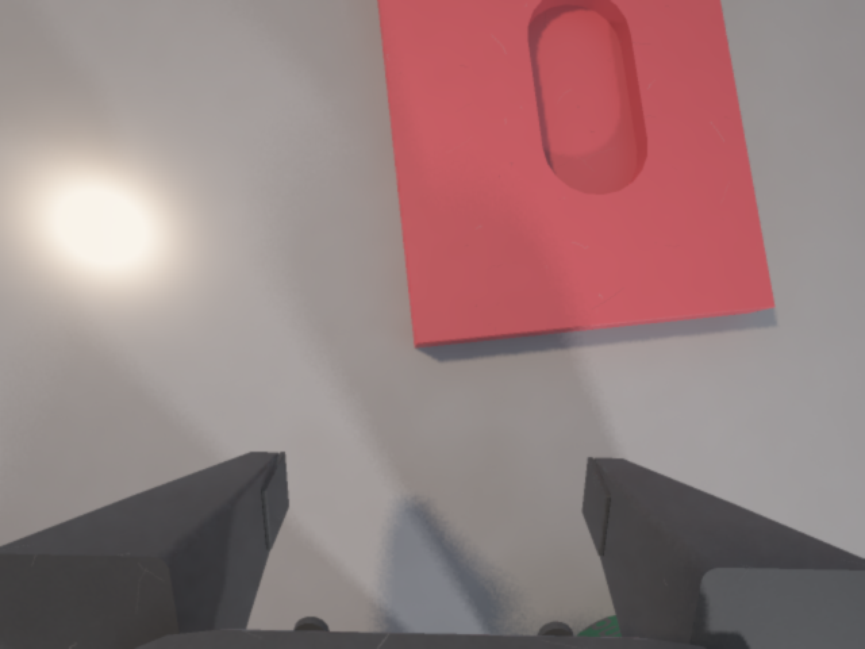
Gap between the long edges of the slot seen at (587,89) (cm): 4 cm
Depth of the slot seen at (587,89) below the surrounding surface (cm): 1 cm
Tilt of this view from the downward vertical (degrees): 8°
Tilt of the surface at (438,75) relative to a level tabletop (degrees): 0°
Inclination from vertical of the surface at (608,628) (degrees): 2°
